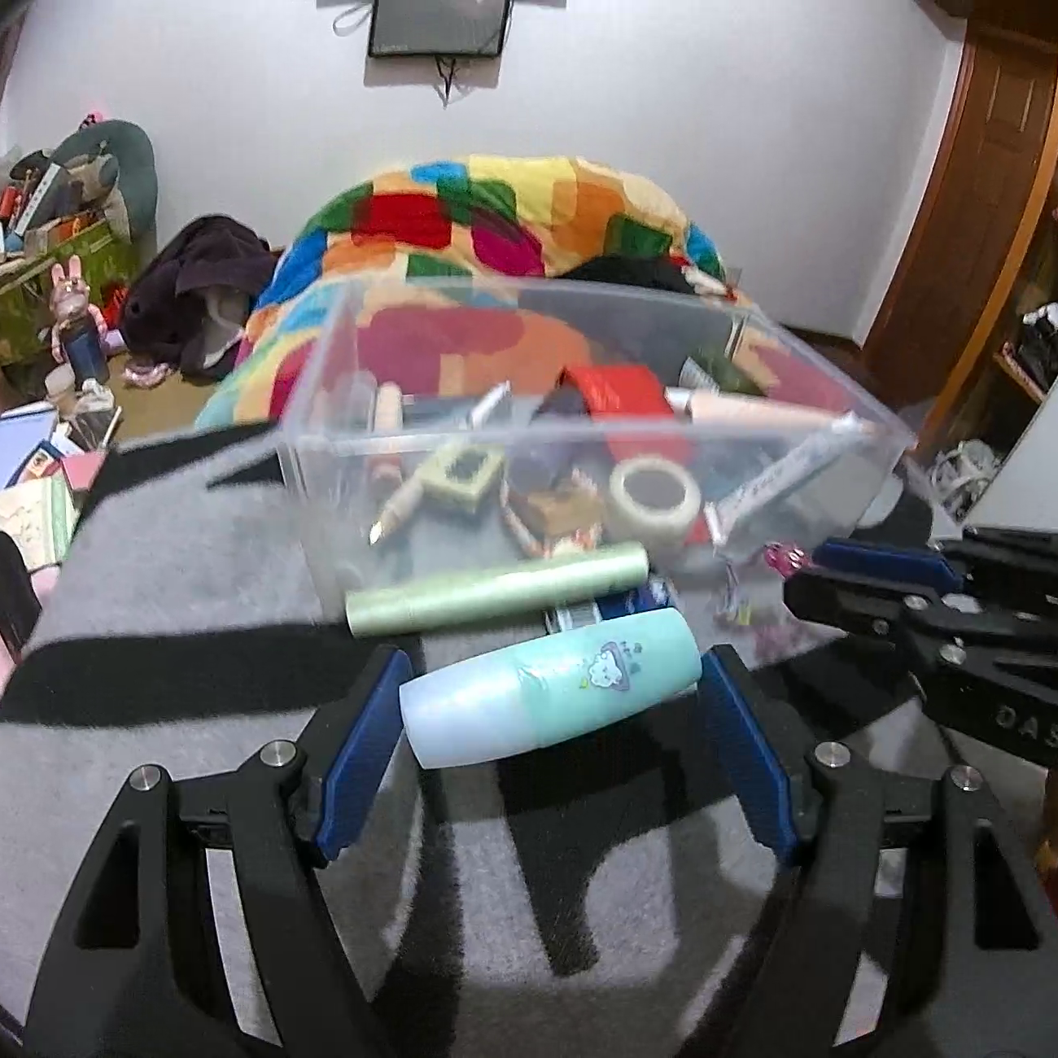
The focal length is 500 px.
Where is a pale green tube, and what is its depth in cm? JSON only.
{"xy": [499, 587], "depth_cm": 16.5}
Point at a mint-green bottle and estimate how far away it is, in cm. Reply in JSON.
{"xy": [548, 699], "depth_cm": 10.2}
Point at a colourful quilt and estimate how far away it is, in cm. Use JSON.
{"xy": [508, 212], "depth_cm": 72.3}
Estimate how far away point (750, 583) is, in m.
0.206
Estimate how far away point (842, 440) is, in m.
0.173
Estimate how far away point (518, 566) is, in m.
0.170
